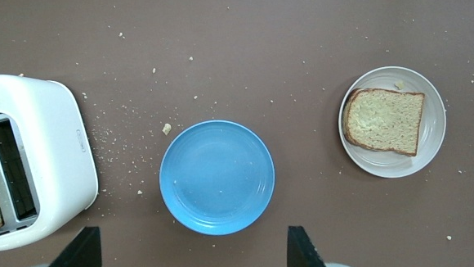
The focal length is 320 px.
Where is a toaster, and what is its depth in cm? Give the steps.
Pixel: (26, 122)
Edges: (5, 75), (41, 238)
Size in pixels = sqrt((41 - 5)^2 + (238 - 75)^2) = 167 px
Real size ≈ 21.2 cm
Depth = focal length * real size / size in pixels = 320 * 21.2 / 167 = 40.6 cm
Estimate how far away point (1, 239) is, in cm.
39.1
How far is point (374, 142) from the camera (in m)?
0.56
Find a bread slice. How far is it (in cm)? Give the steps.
Pixel: (382, 118)
Edges: (343, 114), (419, 125)
Size in pixels = sqrt((419 - 343)^2 + (125 - 114)^2) = 77 px
Real size ≈ 13.9 cm
Depth = focal length * real size / size in pixels = 320 * 13.9 / 77 = 57.8 cm
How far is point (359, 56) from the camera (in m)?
0.58
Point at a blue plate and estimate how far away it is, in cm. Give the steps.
Pixel: (216, 171)
Edges: (160, 177), (274, 177)
Size in pixels = 274 - 160 = 114 px
Real size ≈ 19.6 cm
Depth = focal length * real size / size in pixels = 320 * 19.6 / 114 = 55.0 cm
